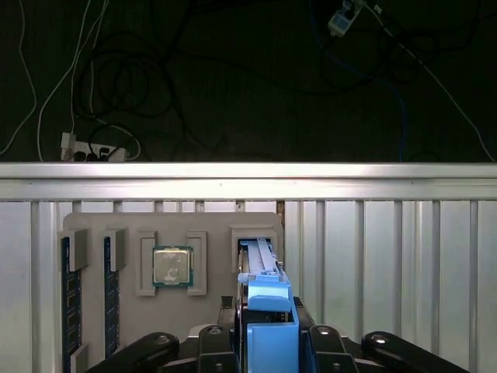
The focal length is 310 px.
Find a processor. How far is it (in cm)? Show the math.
Position in the image: (172, 266)
Edges: (152, 266), (192, 266)
Size in pixels = 192 − 152 = 40 px
True size ≈ 3.6 cm
Distance from the camera = focal length × true size ÷ size in pixels = 310 × 3.6 ÷ 40 = 27.9 cm
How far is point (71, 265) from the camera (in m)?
0.269
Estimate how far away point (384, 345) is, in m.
0.104
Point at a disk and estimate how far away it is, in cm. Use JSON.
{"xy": [259, 263], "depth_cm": 18.4}
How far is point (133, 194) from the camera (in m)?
0.301
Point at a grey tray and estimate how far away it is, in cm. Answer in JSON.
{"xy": [210, 226], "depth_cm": 29.6}
